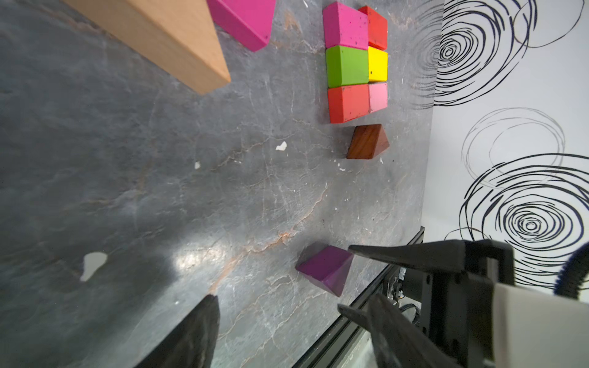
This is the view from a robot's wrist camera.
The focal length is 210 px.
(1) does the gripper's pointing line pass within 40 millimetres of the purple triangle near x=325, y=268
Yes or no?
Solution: no
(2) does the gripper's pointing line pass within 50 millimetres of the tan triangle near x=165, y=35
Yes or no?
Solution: no
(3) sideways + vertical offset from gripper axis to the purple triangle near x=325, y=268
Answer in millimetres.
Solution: The gripper should go 29 millimetres to the right and 53 millimetres down.
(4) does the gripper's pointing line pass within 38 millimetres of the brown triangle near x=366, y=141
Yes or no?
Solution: no
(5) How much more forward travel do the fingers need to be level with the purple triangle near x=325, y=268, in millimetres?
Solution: 67 millimetres along the approach axis.
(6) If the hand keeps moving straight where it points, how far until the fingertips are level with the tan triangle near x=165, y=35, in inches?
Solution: 0.9 inches more.
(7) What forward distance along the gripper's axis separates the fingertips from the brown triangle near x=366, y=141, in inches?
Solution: 6.2 inches.
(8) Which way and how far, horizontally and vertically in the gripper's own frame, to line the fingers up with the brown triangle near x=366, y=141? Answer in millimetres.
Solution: To center the brown triangle near x=366, y=141 on the tool axis, the gripper moves 80 millimetres to the right and 27 millimetres up.
